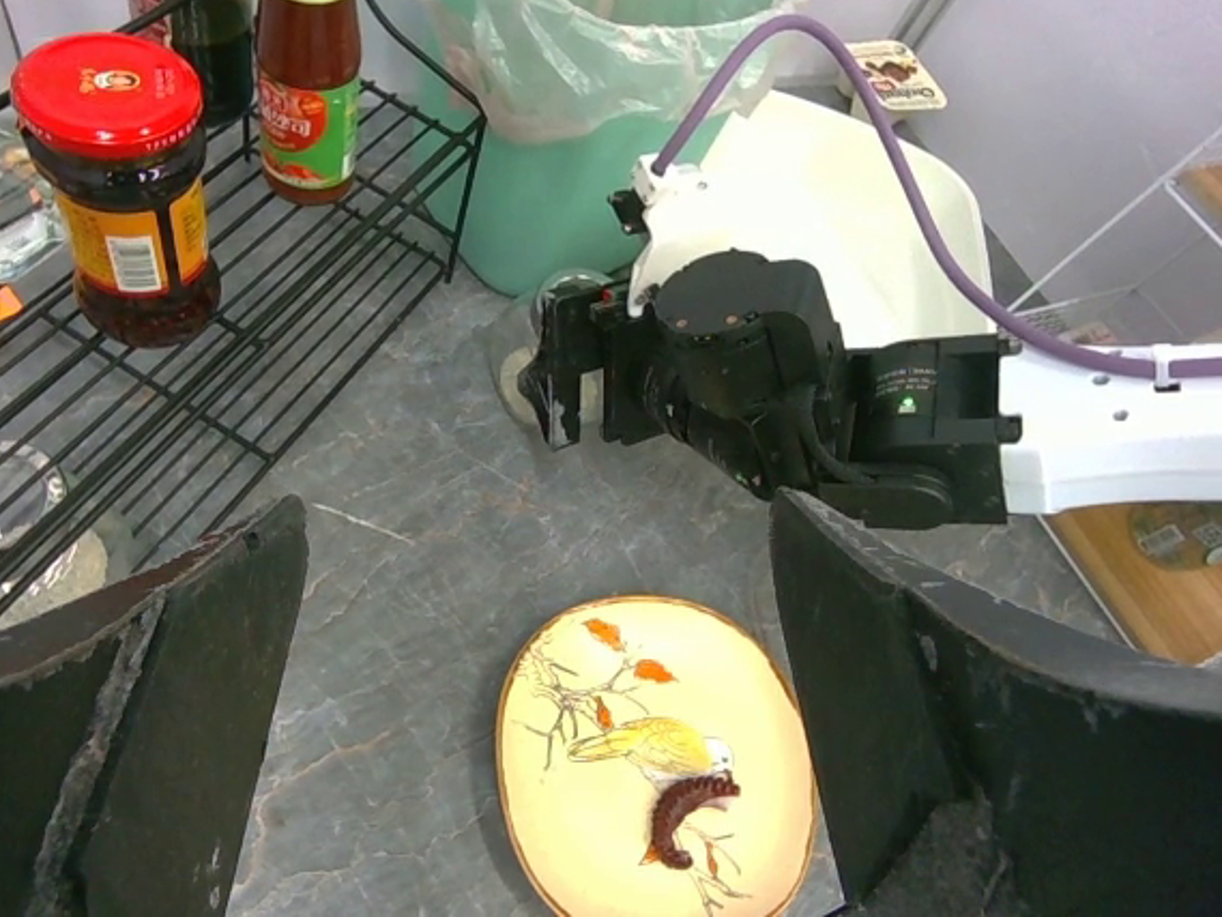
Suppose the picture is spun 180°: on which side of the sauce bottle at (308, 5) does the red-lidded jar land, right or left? right
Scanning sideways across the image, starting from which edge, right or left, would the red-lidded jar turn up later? right
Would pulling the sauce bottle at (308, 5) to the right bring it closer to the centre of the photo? yes
